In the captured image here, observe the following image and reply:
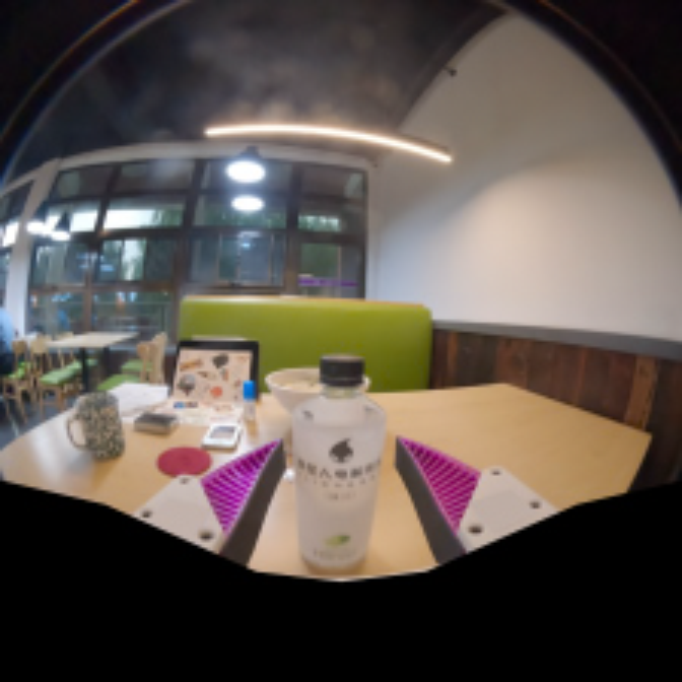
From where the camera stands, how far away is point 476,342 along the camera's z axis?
100.1 centimetres

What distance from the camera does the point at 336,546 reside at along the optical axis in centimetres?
15.7

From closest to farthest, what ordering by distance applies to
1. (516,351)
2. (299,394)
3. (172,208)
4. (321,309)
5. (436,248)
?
1. (299,394)
2. (516,351)
3. (321,309)
4. (436,248)
5. (172,208)

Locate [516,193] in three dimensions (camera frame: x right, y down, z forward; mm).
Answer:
(864, -728, 951)

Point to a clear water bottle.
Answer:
(336, 470)

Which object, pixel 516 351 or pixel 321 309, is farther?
pixel 321 309

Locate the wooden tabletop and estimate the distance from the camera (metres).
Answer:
(519, 433), 0.437 metres

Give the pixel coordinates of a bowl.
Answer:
(293,388)

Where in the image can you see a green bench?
(336,330)

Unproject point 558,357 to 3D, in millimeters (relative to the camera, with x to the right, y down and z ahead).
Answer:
(671, 57, 616)

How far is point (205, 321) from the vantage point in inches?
43.64

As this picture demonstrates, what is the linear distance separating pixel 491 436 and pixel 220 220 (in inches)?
122.26

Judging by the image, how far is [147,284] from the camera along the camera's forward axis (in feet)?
7.647

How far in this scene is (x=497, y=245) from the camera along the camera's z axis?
3.767ft

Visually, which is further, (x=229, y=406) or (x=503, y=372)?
(x=503, y=372)

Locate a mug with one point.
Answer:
[98, 424]

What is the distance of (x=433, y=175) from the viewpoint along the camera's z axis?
1663 mm

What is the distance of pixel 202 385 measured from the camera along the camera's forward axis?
609mm

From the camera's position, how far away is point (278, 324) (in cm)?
115.4

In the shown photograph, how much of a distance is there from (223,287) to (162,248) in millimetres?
916

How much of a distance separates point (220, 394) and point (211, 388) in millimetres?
31

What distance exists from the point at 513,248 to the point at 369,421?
130.8cm
